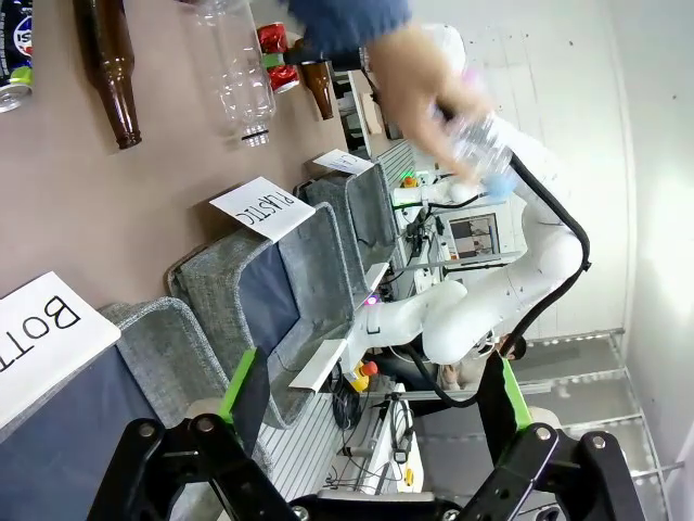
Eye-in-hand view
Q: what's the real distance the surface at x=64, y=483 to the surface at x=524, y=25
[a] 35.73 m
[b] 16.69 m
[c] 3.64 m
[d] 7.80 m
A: [c] 3.64 m
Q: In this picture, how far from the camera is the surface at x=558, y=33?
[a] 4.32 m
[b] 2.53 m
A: [b] 2.53 m
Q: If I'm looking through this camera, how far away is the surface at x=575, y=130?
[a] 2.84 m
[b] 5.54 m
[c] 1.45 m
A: [a] 2.84 m
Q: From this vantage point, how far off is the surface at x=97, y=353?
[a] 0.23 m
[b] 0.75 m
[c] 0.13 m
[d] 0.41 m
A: [a] 0.23 m
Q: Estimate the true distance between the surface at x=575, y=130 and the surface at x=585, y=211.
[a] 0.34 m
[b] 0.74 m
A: [b] 0.74 m
